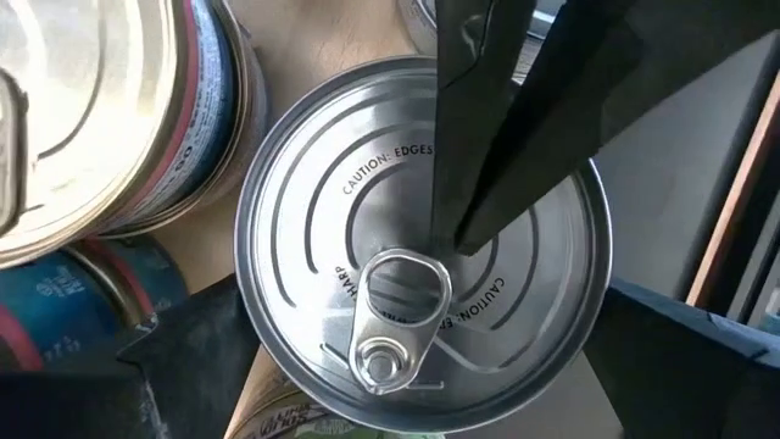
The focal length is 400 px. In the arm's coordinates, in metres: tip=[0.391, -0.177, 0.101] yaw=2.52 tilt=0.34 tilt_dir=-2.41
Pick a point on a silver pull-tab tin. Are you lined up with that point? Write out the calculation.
Silver pull-tab tin: pixel (391, 343)
Spot straight below the gripper: (426, 287)
Error right in the image ≈ -0.012 m
Error up in the image ≈ -0.007 m
Image right, in the arm's axes = (cos(yaw), sin(yaw)) = (cos(2.52), sin(2.52)) = (-0.813, 0.582)
Image up, in the arm's axes = (-sin(yaw), cos(yaw)) = (-0.582, -0.813)
Move = error right × image right + error up × image up = -0.012 × (-0.813, 0.582) + (-0.007) × (-0.582, -0.813) = (0.014, -0.001) m
Goal = tip + move = (0.391, -0.177) + (0.014, -0.001) = (0.405, -0.178) m
Distance to move = √(0.014² + (-0.001)²) = 0.014 m
Lined up (within 0.02 m)? 0.014 < 0.02, so yes
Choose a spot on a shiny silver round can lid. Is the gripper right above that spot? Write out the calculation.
Shiny silver round can lid: pixel (334, 205)
Spot straight below the gripper: (426, 287)
Error right in the image ≈ -0.024 m
Error up in the image ≈ 0.022 m
Image right, in the arm's axes = (cos(yaw), sin(yaw)) = (cos(2.52), sin(2.52)) = (-0.813, 0.582)
Image up, in the arm's axes = (-sin(yaw), cos(yaw)) = (-0.582, -0.813)
Move = error right × image right + error up × image up = -0.024 × (-0.813, 0.582) + 0.022 × (-0.582, -0.813) = (0.007, -0.032) m
Goal = tip + move = (0.391, -0.177) + (0.007, -0.032) = (0.398, -0.209) m
Distance to move = √(0.007² + (-0.032)²) = 0.033 m
Lined up (within 0.02 m)? 0.033 ≥ 0.02, so no
